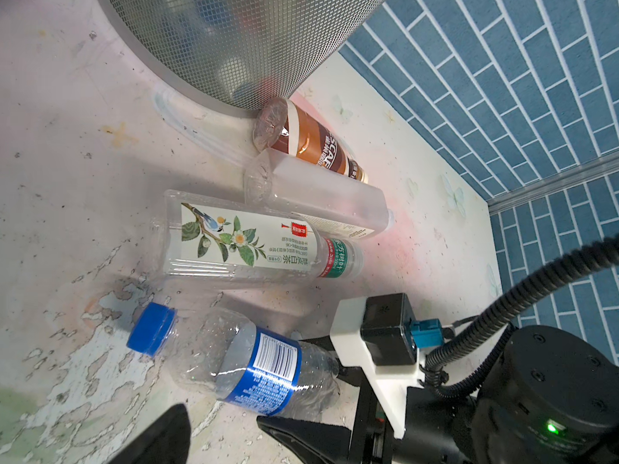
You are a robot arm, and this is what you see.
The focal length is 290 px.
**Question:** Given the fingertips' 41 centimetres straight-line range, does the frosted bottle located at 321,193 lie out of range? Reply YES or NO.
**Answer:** NO.

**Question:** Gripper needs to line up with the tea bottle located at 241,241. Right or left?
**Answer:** Left.

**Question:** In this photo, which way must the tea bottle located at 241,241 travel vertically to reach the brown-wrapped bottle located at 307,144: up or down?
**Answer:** Up.

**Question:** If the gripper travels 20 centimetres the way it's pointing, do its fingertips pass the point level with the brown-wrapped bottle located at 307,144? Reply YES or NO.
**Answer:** NO.

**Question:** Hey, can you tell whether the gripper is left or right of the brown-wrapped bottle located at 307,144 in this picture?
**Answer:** Right.

